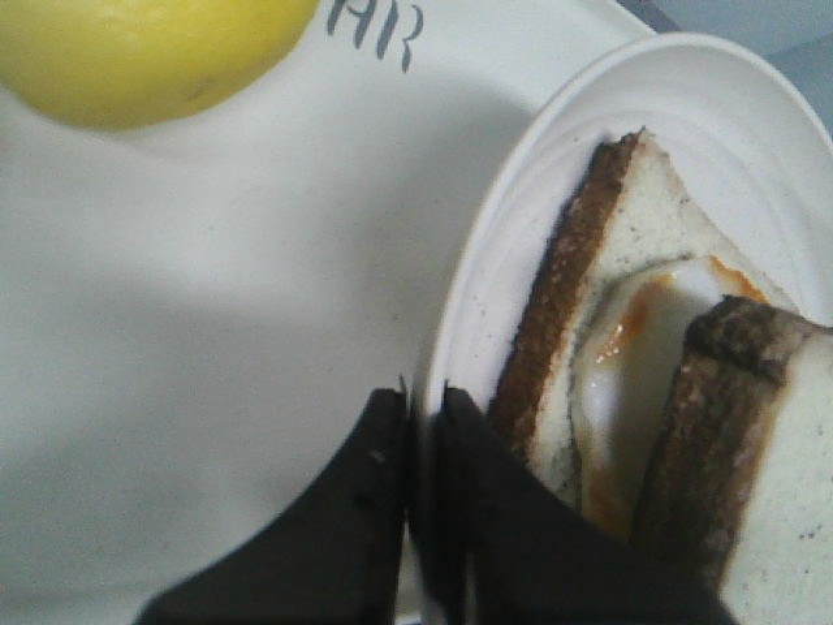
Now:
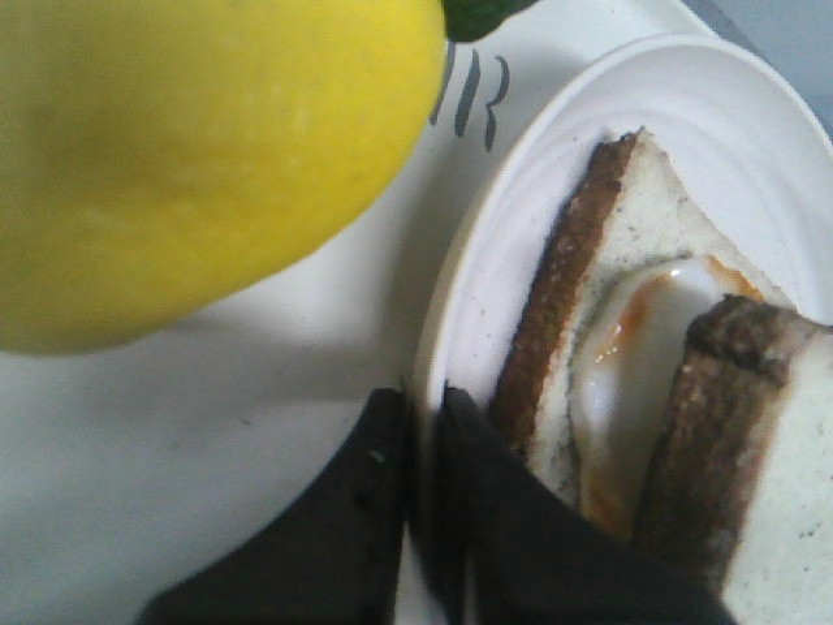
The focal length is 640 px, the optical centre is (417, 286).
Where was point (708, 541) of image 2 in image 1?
moved
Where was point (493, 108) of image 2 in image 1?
[409, 42]
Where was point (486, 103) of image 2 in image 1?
[402, 37]
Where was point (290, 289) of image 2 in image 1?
[244, 142]
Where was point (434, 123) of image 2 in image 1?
[358, 46]
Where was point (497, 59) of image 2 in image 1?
[413, 7]
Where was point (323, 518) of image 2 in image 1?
on the gripper
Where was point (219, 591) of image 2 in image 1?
on the gripper
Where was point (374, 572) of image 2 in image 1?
on the gripper
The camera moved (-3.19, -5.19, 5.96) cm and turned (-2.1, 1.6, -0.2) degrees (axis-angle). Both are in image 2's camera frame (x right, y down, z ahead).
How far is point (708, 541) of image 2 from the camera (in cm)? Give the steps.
Same point in image 1: it moved, so can't triangulate
Estimated depth ≈ 12.7 cm
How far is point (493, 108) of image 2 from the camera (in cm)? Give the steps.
Same point in image 1: (409, 42)
Lens distortion: small
Corrected for the turn = (409, 42) rotated by (2.1, -1.6, 0.2) degrees = (392, 14)
Shift in x = 392 - 493 = -101 px
Pixels from centre = 392 - 417 = -25 px
Depth = (focal length × move right - pixels from centre × move ahead) / shift = (640 × (-3.19) - (-25) × 5.96) / (-101) = (-2041.6 - (-149)) / (-101) = -1892.6 / (-101) = 18.7 cm
